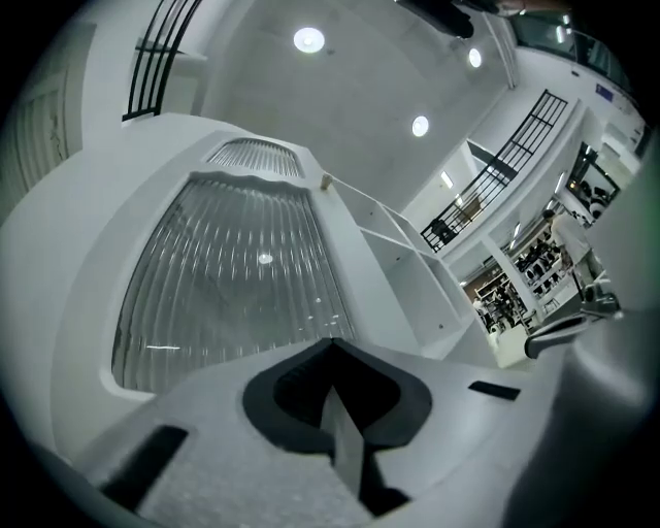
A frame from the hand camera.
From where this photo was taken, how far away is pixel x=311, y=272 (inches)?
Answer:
6.0 in
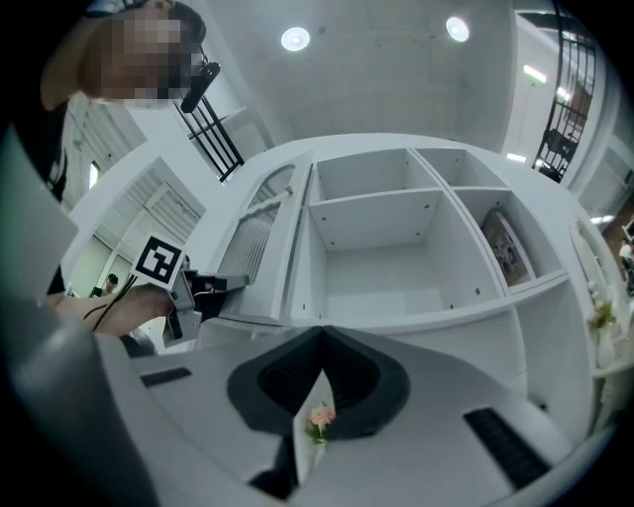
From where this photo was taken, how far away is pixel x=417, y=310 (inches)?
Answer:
15.8 in
